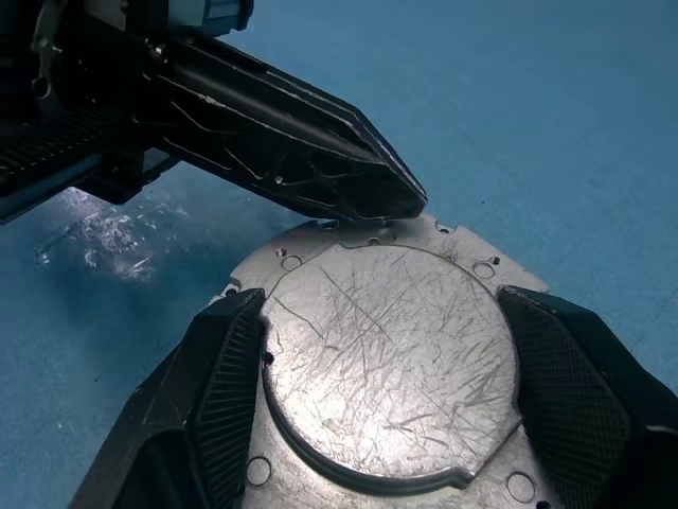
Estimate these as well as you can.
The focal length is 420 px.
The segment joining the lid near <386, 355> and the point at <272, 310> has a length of 1.1 in.
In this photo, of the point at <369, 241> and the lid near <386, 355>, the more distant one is the point at <369, 241>.
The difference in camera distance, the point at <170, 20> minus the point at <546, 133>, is -4.7 in.
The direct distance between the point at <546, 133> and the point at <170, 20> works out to 7.3 in.
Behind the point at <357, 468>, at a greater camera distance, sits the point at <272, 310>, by 0.8 in.
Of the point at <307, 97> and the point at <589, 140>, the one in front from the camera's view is the point at <307, 97>.
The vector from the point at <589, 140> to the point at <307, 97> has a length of 6.9 in.
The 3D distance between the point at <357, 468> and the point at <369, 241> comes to 2.2 in.
